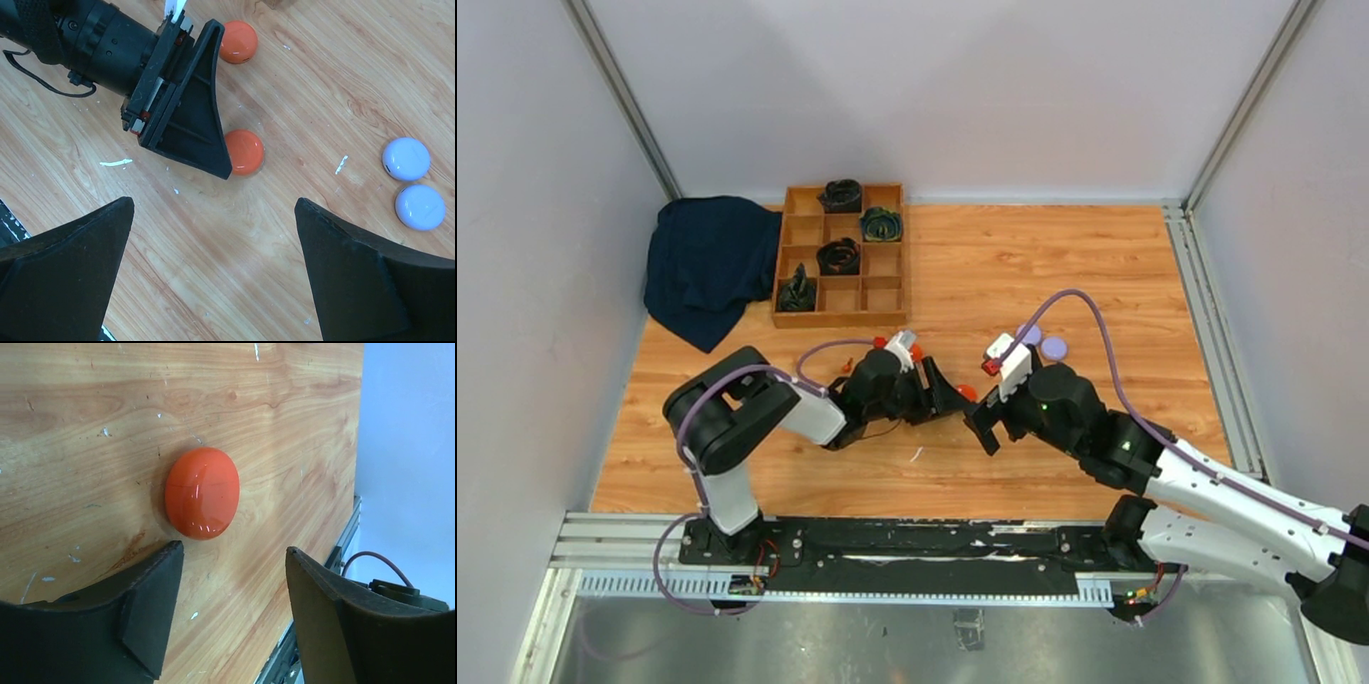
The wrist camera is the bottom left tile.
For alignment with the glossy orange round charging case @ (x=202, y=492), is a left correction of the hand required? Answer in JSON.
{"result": true}
